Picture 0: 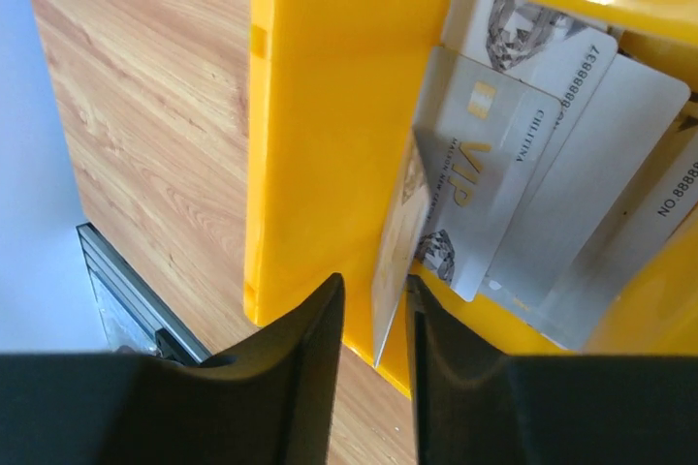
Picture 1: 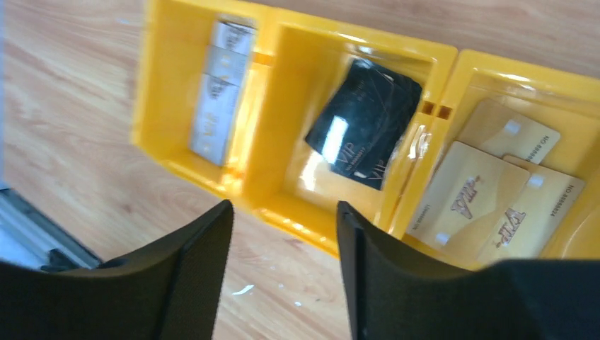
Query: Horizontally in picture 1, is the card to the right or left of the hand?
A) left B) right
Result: B
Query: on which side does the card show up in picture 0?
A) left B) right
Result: B
